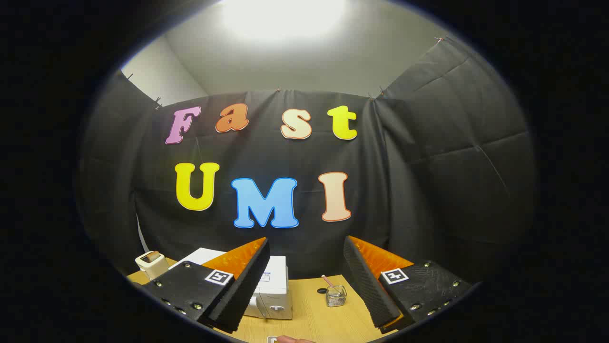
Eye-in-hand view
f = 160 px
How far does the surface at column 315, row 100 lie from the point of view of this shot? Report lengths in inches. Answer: 36.2 in
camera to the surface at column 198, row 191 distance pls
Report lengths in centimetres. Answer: 71.6 cm
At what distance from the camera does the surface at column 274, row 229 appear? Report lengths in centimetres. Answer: 74.2 cm
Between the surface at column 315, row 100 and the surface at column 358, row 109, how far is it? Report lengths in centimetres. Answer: 29.9 cm
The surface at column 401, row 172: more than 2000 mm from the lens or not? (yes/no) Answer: no
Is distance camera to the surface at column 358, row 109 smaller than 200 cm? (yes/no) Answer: yes
